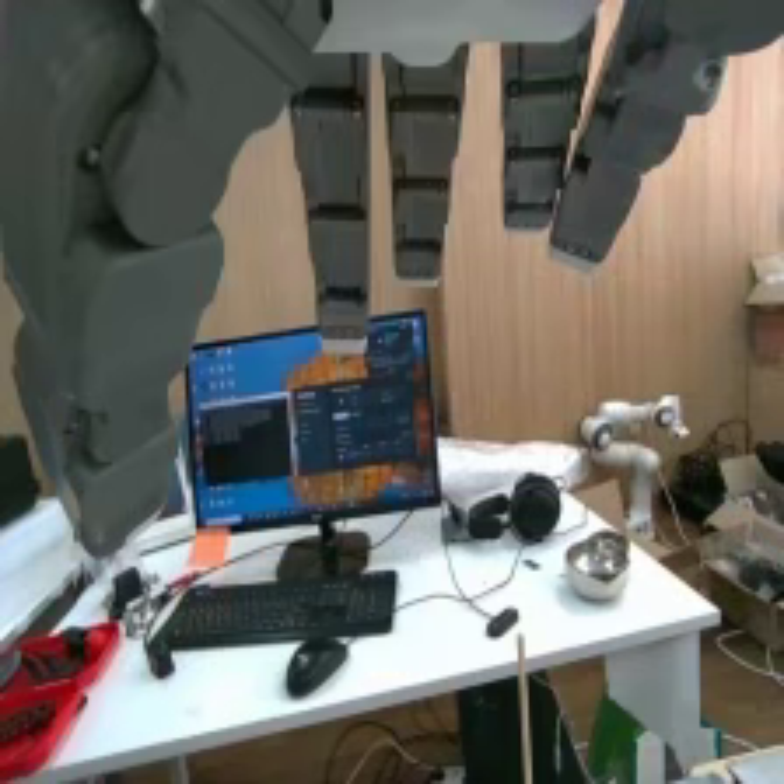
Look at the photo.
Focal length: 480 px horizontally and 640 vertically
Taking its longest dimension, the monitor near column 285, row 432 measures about 0.528 m.
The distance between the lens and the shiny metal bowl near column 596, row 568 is 0.821 m.
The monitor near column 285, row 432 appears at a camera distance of 1.045 m.
